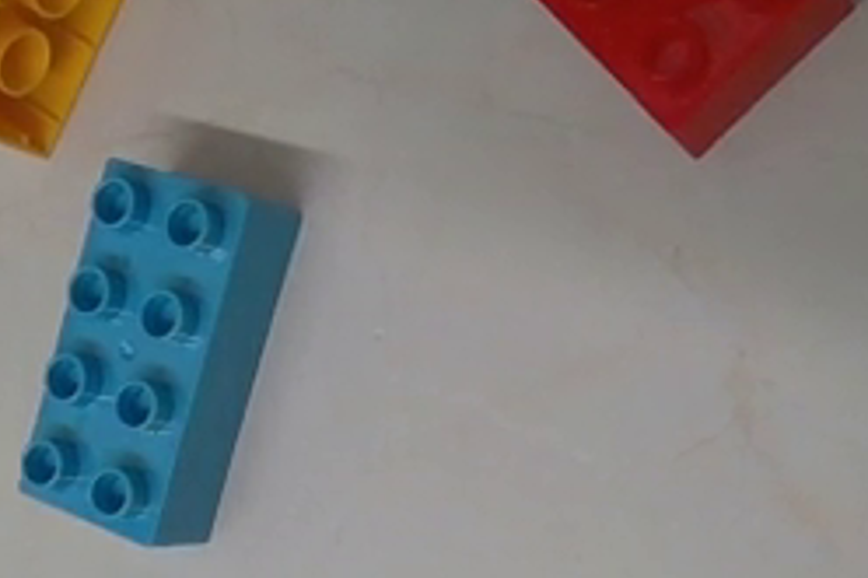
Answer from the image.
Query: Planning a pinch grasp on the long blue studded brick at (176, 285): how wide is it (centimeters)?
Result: 3.6
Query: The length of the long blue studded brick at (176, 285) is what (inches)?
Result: 2.4
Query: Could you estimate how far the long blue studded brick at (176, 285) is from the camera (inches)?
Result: 9.4
